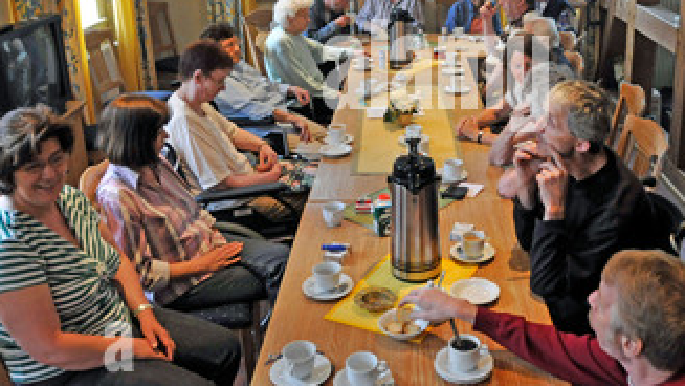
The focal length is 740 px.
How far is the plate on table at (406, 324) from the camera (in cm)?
189.8
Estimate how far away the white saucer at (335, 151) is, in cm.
320.1
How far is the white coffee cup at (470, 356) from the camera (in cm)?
173.1
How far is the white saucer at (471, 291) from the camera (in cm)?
207.7
